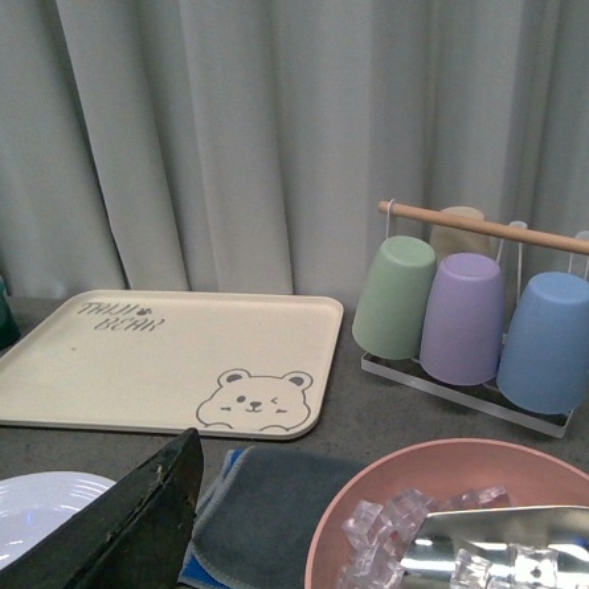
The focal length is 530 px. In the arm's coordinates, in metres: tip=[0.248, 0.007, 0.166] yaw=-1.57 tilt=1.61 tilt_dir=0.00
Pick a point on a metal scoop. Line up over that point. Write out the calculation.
Metal scoop: pixel (549, 569)
Going straight down, the gripper lands: below the image
Gap right in the image ≈ 0.087 m
Gap up in the image ≈ 0.113 m
Image right, in the arm's axes = (cos(yaw), sin(yaw)) = (cos(-1.57), sin(-1.57)) = (0.001, -1.000)
Image up, in the arm's axes = (-sin(yaw), cos(yaw)) = (1.000, 0.001)
Move = gap right · image right + gap up · image up = 0.087 · (0.001, -1.000) + 0.113 · (1.000, 0.001) = (0.113, -0.087) m
Target = tip + move = (0.248, 0.007) + (0.113, -0.087) = (0.361, -0.080) m
Length of the move = √(0.113² + (-0.087)²) = 0.143 m
Lined up before the move (within 0.02 m)? 0.143 ≥ 0.02, so no
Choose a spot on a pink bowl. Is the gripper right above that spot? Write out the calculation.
Pink bowl: pixel (405, 483)
Going straight down, the gripper lands: below the image
Gap right in the image ≈ 0.013 m
Gap up in the image ≈ 0.188 m
Image right, in the arm's axes = (cos(yaw), sin(yaw)) = (cos(-1.57), sin(-1.57)) = (0.001, -1.000)
Image up, in the arm's axes = (-sin(yaw), cos(yaw)) = (1.000, 0.001)
Move = gap right · image right + gap up · image up = 0.013 · (0.001, -1.000) + 0.188 · (1.000, 0.001) = (0.188, -0.013) m
Target = tip + move = (0.248, 0.007) + (0.188, -0.013) = (0.436, -0.006) m
Length of the move = √(0.188² + (-0.013)²) = 0.188 m
Lined up (within 0.02 m)? 0.188 ≥ 0.02, so no
